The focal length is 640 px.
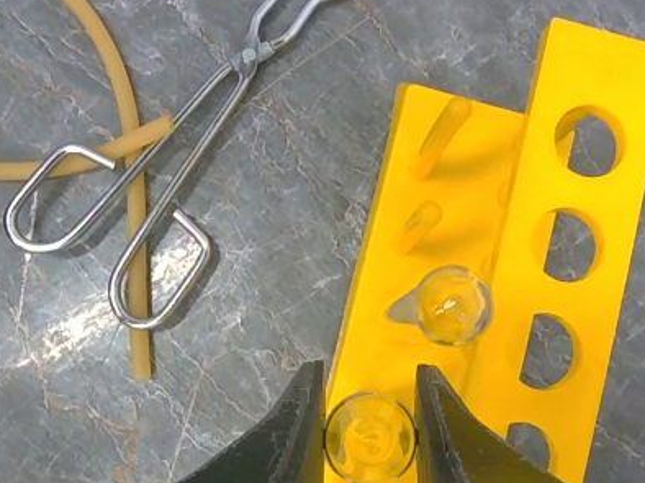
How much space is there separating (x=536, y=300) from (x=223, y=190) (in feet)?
0.485

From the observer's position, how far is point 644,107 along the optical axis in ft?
0.607

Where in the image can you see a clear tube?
[372, 442]

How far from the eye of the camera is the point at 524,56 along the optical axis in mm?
284

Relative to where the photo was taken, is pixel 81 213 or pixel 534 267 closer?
pixel 534 267

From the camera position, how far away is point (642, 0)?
0.287 meters

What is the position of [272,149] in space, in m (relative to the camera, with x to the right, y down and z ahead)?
(-0.021, -0.039, 0.280)

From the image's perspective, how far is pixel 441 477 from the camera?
0.089 metres

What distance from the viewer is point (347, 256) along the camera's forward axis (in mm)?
273

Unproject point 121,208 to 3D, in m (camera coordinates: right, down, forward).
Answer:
(-0.083, -0.013, 0.278)

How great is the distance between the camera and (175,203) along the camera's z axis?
277 mm

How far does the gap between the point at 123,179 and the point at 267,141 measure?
6.1 centimetres

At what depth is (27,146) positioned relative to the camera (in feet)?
0.927

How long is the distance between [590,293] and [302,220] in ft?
0.432

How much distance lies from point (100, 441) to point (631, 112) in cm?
23.2

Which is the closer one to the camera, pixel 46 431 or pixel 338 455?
pixel 338 455

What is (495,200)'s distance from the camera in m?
0.259

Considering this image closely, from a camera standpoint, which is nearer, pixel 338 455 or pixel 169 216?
pixel 338 455
